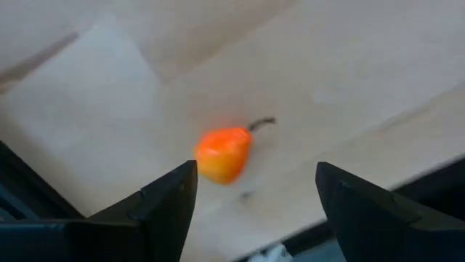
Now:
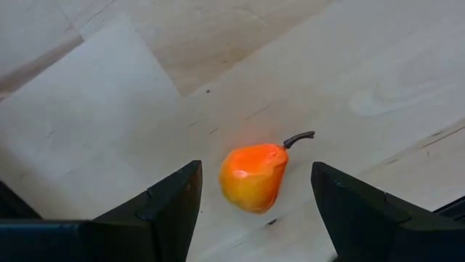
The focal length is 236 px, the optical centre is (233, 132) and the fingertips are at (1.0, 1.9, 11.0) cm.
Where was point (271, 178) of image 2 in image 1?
[239, 156]
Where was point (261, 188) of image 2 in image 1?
[229, 164]
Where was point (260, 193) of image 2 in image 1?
[229, 168]
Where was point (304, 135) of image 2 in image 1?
[264, 120]
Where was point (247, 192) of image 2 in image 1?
[217, 168]
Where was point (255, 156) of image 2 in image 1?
[224, 138]
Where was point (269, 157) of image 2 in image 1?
[236, 139]
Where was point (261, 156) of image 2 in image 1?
[229, 138]
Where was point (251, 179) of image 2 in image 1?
[221, 157]
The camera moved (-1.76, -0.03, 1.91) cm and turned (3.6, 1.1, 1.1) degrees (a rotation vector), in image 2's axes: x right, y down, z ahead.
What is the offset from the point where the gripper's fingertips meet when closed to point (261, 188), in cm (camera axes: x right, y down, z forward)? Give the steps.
In image 1: (229, 164)
Lens distortion: small
Without the rotation = (229, 164) rotated by (-3.6, -1.1, -1.1) degrees = (225, 179)
Disparity in x = 225 - 261 = -36 px
Pixels from centre = 225 - 233 = -8 px
Depth = (focal length × move right - pixels from centre × move ahead) / disparity = (236 × (-1.76) - (-8) × 1.91) / (-36) = (-415.36 - (-15.28)) / (-36) = -400.08 / (-36) = 11.1 cm
Right of the camera = (x - centre x) × depth / focal length = (261 - 233) × 11.1 / 236 = 1.3 cm
Down from the camera = (y - centre y) × depth / focal length = (188 - 132) × 11.1 / 236 = 2.6 cm
From the fingertips = (right, down, depth) - fingertips = (1.3, 2.6, 11.1) - (1.0, 1.9, 11.0) = (0.3, 0.7, 0.1) cm
Would the fingertips close on that exact spot? yes
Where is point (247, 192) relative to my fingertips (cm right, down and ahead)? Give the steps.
In image 1: (217, 168)
Lens distortion: small
Without the rotation = (217, 168) rotated by (-3.6, -1.1, -1.1) degrees = (213, 184)
Disparity in x = 213 - 247 = -34 px
Pixels from centre = 213 - 233 = -20 px
Depth = (focal length × move right - pixels from centre × move ahead) / disparity = (236 × (-1.76) - (-20) × 1.91) / (-34) = (-415.36 - (-38.2)) / (-34) = -377.16 / (-34) = 11.1 cm
Right of the camera = (x - centre x) × depth / focal length = (247 - 233) × 11.1 / 236 = 0.7 cm
Down from the camera = (y - centre y) × depth / focal length = (192 - 132) × 11.1 / 236 = 2.8 cm
From the fingertips = (right, down, depth) - fingertips = (0.7, 2.8, 11.1) - (1.0, 1.9, 11.0) = (-0.3, 0.9, 0.1) cm
Would the fingertips close on that exact spot? yes
